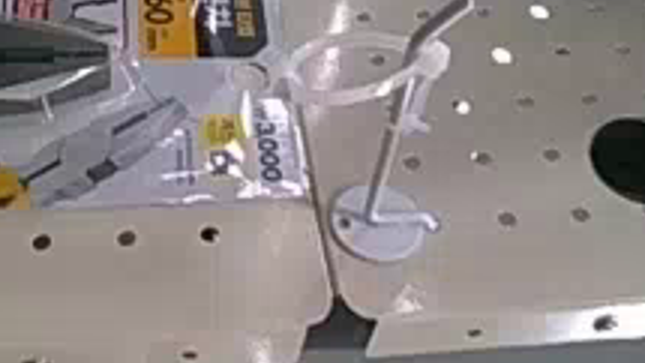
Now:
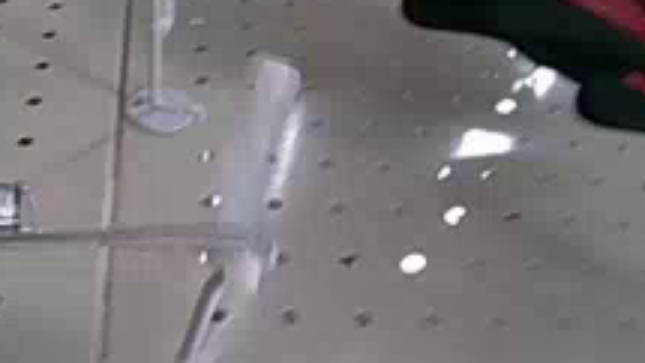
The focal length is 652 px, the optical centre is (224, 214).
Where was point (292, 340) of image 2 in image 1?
[466, 124]
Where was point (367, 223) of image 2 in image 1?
[513, 24]
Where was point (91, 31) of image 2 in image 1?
out of view
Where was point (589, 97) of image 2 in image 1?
out of view
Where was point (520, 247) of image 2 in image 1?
out of view
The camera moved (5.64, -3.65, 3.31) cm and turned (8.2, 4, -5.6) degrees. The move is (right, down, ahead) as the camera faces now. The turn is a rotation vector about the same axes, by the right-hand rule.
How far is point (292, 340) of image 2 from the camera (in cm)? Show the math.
Match in image 1: (466, 124)
Lens distortion: small
Without the rotation = (466, 124) rotated by (-8.2, -4, 5.6) degrees = (417, 240)
Parallax in x = 417 - 292 = 125 px
Pixels from centre = 417 - 224 = 193 px
Depth = (focal length * move right - pixels from centre * move ahead) / parallax = (652 * 5.64 - 193 * 3.31) / 125 = (3677.28 - 638.83) / 125 = 3038.45 / 125 = 24.3 cm
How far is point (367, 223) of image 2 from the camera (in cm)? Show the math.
Match in image 1: (513, 24)
Lens distortion: small
Without the rotation = (513, 24) rotated by (-8.2, -4, 5.6) degrees = (465, 151)
Parallax in x = 465 - 367 = 98 px
Pixels from centre = 465 - 224 = 241 px
Depth = (focal length * move right - pixels from centre * move ahead) / parallax = (652 * 5.64 - 241 * 3.31) / 98 = (3677.28 - 797.71) / 98 = 2879.57 / 98 = 29.4 cm
